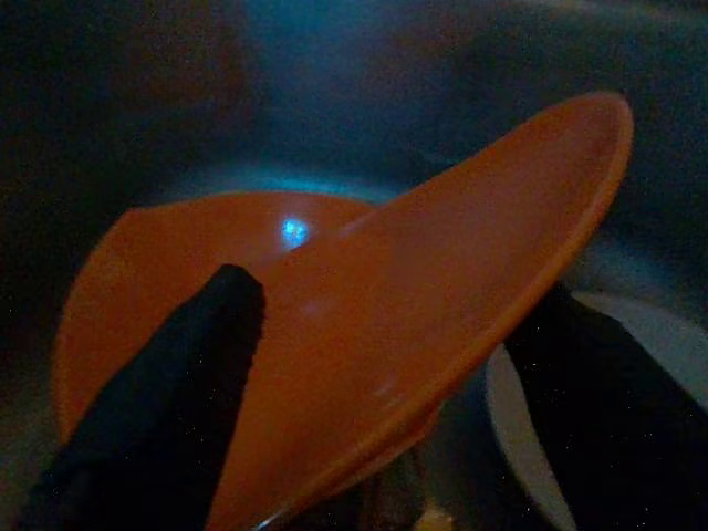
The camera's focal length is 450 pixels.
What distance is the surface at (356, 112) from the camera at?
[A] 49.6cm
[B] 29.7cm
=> [B]
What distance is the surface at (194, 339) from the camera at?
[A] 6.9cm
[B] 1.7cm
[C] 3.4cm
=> [A]
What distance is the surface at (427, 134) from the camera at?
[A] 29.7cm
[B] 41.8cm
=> [A]
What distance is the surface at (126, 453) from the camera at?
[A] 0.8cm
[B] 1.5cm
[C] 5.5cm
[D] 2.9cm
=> [C]
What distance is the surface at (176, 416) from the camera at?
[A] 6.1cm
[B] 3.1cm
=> [A]
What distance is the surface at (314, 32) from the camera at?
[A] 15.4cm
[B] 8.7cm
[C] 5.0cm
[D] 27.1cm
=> [D]
